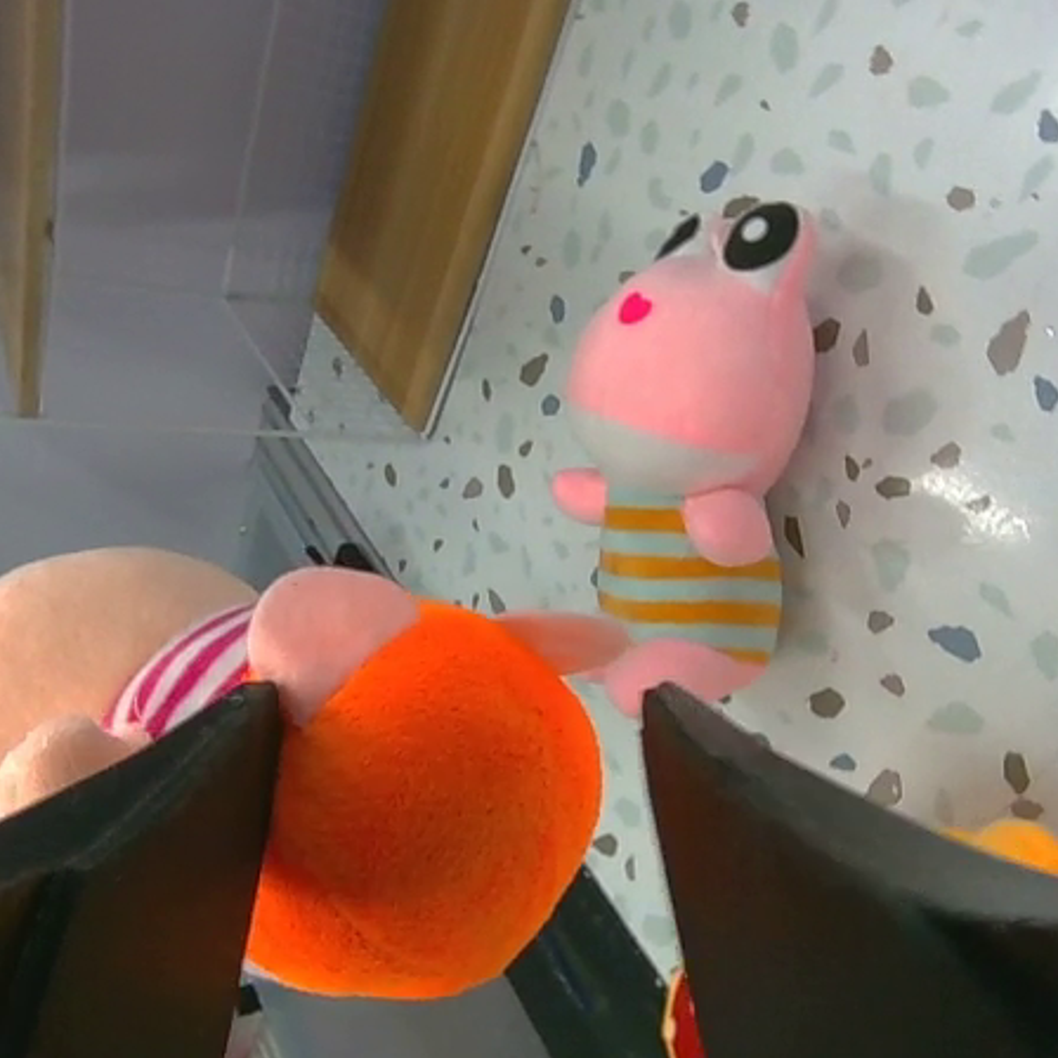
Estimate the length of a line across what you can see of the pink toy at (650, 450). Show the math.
Actual size ≈ 7.7 cm
Endpoints: (578, 441), (782, 469)
Size in the image = √((782 - 578)² + (469 - 441)²) = 206 px
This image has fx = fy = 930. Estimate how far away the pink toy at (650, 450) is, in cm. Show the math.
Distance from the camera = focal length × actual size / size in the image = 930 × 7.7 / 206 = 34.8 cm
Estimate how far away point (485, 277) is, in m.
0.551
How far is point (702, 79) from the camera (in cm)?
41.0
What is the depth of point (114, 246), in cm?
66.7
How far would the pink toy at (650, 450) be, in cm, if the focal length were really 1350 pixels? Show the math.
Distance from the camera = focal length × actual size / size in the image = 1350 × 7.7 / 206 = 50.5 cm
